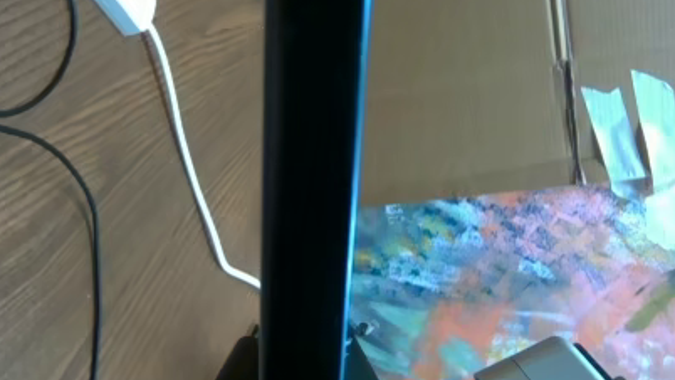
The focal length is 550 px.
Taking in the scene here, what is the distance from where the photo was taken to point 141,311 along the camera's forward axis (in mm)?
513

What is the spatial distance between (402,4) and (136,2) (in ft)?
1.58

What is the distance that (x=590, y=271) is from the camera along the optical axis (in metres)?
1.08

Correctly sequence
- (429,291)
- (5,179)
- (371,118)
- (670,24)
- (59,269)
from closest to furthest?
(5,179) → (59,269) → (670,24) → (371,118) → (429,291)

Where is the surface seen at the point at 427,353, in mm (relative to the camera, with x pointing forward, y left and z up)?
(1264, -196, -366)

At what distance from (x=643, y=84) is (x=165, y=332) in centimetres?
78.5

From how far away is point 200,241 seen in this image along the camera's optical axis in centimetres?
62.5

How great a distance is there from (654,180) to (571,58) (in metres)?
0.26

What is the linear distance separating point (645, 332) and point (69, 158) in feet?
3.62

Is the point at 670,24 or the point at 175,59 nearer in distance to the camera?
the point at 175,59

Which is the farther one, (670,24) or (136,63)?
(670,24)

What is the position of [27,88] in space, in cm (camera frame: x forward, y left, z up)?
(40.9, 24.8, 8.1)

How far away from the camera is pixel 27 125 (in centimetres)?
40.5

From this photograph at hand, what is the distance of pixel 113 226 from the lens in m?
0.49

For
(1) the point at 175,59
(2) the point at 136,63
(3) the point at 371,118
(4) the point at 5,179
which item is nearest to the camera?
(4) the point at 5,179

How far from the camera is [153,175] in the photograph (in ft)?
1.82

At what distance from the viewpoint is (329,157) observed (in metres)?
0.06

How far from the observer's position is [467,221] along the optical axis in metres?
1.08

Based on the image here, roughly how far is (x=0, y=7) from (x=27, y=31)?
0.03 metres

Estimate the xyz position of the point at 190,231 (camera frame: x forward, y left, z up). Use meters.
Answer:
(0.608, 0.168, -0.047)

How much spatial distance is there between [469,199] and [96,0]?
2.486 feet

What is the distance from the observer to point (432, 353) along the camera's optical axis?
126.2 centimetres

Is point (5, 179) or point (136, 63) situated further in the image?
point (136, 63)
